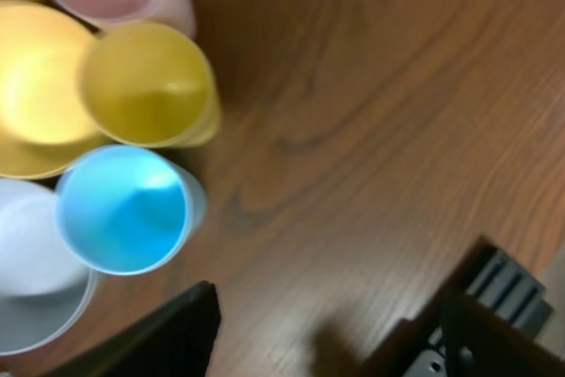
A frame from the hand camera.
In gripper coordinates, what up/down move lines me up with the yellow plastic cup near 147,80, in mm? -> 39mm up
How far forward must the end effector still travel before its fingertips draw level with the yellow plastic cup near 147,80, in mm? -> 188mm
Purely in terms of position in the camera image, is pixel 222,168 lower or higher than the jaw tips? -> Higher
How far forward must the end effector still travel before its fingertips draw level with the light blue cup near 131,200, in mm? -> 169mm
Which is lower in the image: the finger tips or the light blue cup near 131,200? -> The finger tips
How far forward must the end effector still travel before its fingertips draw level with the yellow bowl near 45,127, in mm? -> 195mm
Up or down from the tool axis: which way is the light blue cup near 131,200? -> Down
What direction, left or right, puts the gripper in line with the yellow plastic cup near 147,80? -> Left
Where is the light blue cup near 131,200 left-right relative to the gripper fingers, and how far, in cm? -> 15.6cm to the left
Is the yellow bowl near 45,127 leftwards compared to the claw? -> Yes
